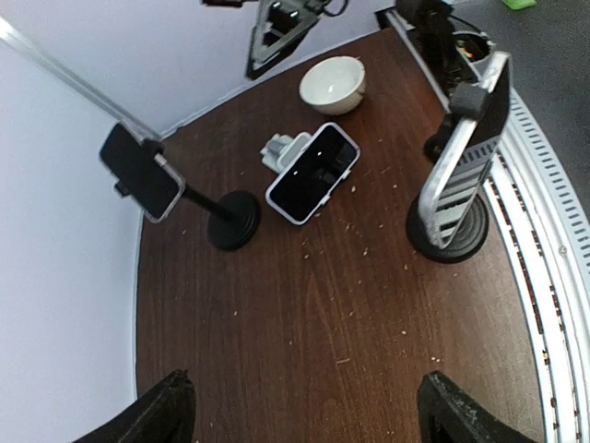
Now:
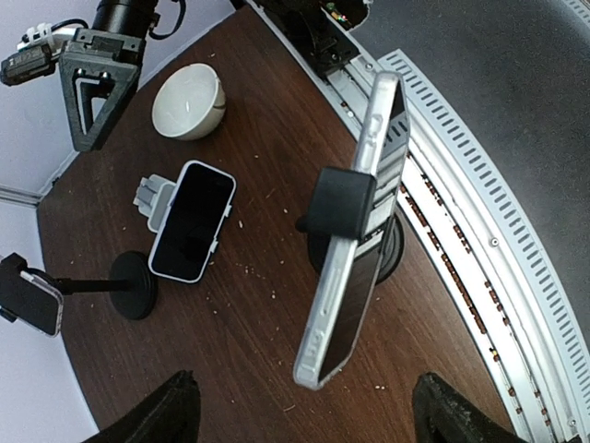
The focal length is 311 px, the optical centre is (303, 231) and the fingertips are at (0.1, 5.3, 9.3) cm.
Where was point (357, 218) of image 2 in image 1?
[476, 108]
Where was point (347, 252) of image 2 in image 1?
[468, 127]
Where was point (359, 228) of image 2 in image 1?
[478, 111]
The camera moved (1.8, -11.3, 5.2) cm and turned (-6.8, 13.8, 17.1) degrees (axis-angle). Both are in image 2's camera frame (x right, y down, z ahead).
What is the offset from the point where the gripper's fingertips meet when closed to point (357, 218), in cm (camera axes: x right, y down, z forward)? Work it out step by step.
Match in image 1: (476, 108)
Lens distortion: too large to triangulate
Depth by eye ≈ 11.4 cm
Right of the camera = (x - centre x) · depth / focal length = (357 - 303) · 11.4 / 311 = 2.0 cm
Down from the camera = (y - centre y) · depth / focal length = (218 - 231) · 11.4 / 311 = -0.5 cm
From the fingertips = (right, down, depth) - fingertips = (2.0, -0.5, 11.4) - (0.1, 5.3, 9.3) = (1.9, -5.8, 2.1) cm
Would closing now pinch that exact spot? no
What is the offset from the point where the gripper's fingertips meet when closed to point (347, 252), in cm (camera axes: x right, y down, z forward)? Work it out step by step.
Match in image 1: (468, 127)
Lens distortion: too large to triangulate
Depth by eye ≈ 11.9 cm
Right of the camera = (x - centre x) · depth / focal length = (347 - 303) · 11.9 / 311 = 1.7 cm
Down from the camera = (y - centre y) · depth / focal length = (252 - 231) · 11.9 / 311 = 0.8 cm
From the fingertips = (right, down, depth) - fingertips = (1.7, 0.8, 11.9) - (0.1, 5.3, 9.3) = (1.6, -4.5, 2.6) cm
Would closing now pinch that exact spot? no
